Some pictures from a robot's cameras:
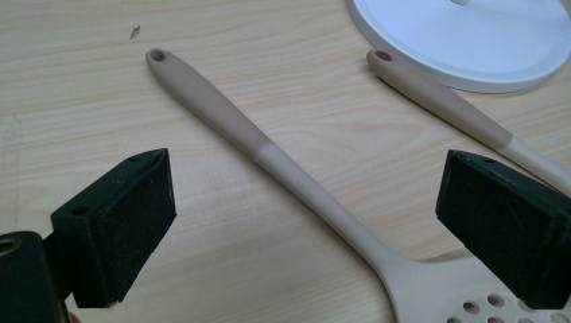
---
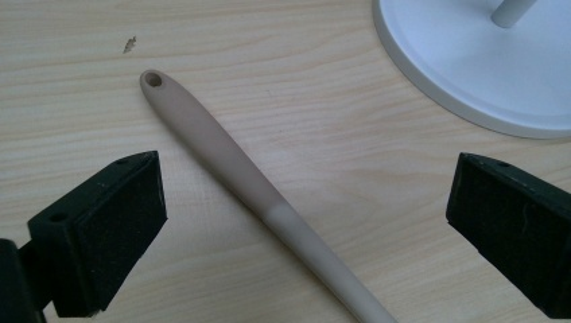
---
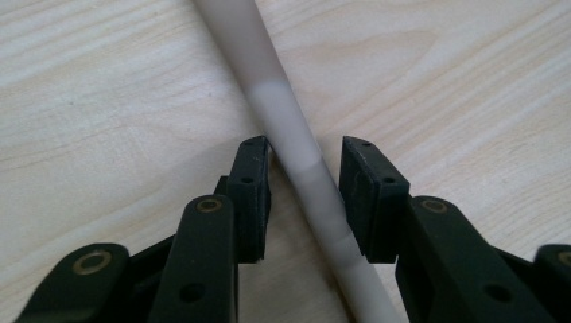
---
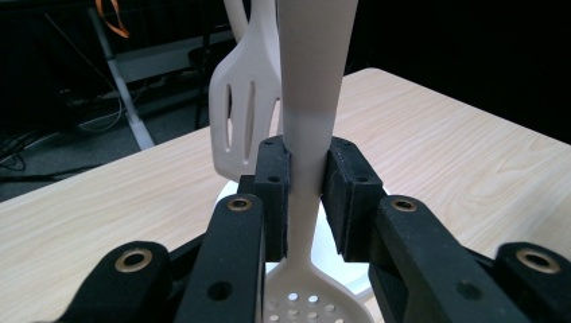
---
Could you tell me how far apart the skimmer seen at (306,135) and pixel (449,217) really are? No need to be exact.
Around 0.31 m
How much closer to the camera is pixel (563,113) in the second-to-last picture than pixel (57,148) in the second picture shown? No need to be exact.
0.04 m
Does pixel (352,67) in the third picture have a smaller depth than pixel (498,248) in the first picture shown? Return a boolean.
False
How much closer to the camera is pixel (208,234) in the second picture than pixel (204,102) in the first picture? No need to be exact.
0.04 m
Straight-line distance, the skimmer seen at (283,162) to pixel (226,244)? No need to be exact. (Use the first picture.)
Around 0.06 m
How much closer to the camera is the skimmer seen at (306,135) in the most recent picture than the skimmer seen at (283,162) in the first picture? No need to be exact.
0.08 m
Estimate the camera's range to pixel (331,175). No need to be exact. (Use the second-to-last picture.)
Around 0.10 m
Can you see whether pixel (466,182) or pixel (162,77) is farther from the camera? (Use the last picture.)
Pixel (162,77)
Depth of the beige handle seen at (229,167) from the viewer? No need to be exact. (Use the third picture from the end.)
Around 0.16 m
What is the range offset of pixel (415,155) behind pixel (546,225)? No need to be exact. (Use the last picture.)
Around 0.10 m
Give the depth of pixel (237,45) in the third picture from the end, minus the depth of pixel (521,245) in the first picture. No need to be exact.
0.14 m
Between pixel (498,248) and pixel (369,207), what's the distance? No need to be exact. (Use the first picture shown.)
Around 0.11 m
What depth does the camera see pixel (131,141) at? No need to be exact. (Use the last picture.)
Around 1.53 m
